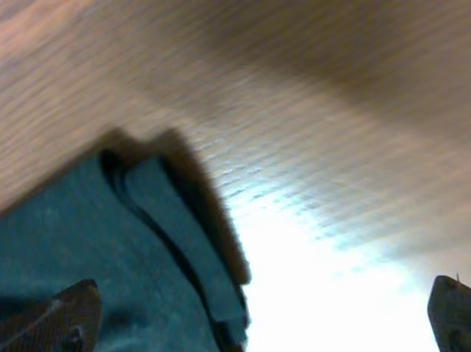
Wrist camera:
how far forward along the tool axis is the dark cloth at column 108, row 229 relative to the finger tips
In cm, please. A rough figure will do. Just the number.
7
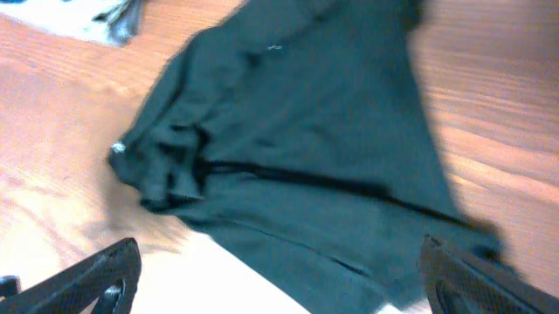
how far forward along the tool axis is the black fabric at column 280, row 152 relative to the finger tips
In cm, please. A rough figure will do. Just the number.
24
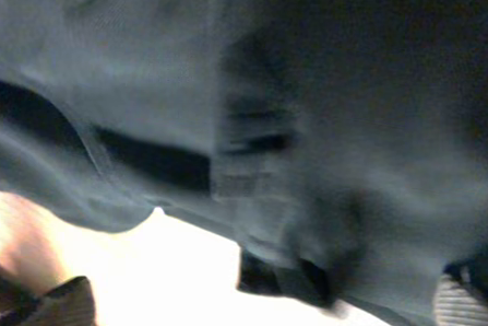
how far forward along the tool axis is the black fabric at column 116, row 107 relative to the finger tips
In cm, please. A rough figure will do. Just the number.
7
